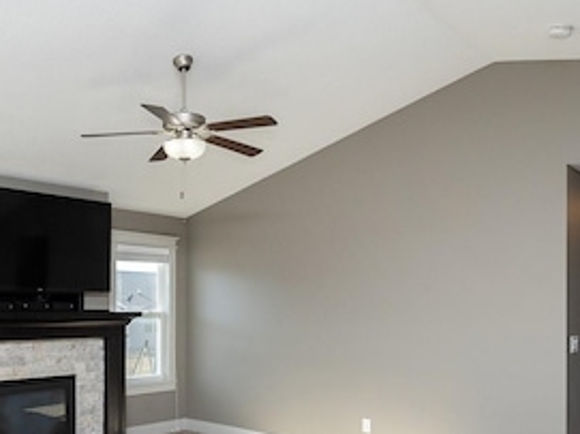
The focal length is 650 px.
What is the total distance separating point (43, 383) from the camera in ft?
17.9

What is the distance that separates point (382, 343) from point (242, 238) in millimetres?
1925

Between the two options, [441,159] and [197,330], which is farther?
[197,330]

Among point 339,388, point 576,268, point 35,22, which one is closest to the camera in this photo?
point 35,22

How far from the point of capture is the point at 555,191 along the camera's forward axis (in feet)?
15.8

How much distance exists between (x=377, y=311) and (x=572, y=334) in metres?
1.54

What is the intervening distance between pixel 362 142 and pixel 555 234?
5.97 ft

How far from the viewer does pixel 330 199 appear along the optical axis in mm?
6076

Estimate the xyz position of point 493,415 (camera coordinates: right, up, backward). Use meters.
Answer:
(1.52, -1.51, -4.89)

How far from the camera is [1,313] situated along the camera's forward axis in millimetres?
5144

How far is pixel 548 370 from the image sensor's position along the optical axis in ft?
15.4

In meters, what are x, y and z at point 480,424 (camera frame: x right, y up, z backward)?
(1.44, -1.60, -4.94)

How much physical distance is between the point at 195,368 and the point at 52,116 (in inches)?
131

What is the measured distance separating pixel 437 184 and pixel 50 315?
3.44m

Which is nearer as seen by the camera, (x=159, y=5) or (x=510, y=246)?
(x=159, y=5)

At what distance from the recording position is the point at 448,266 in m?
5.28

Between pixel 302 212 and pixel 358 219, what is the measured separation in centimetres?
63

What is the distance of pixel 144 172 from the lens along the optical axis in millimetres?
5949

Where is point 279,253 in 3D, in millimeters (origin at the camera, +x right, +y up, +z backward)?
(-120, -378, -6403)

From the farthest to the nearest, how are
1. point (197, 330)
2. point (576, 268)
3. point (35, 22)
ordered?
point (197, 330)
point (576, 268)
point (35, 22)

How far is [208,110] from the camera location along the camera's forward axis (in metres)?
5.01

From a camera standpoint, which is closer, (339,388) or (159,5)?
(159,5)

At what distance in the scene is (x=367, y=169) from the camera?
19.2ft
